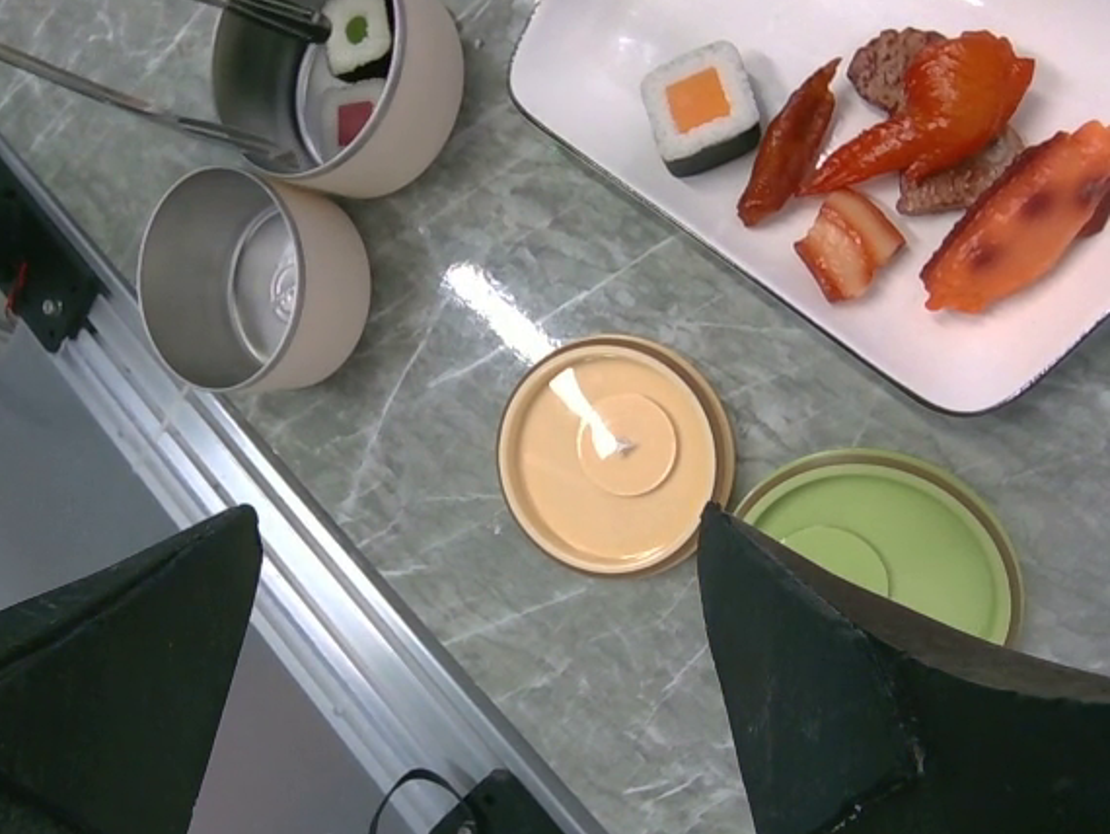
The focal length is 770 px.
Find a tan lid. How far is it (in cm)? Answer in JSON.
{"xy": [614, 429], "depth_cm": 35.4}
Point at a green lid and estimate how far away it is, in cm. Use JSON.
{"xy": [883, 521], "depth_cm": 30.5}
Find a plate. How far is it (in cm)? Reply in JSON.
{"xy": [606, 24], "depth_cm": 33.2}
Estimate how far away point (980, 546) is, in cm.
28.9
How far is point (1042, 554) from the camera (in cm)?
29.0
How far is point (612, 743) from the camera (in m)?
0.38
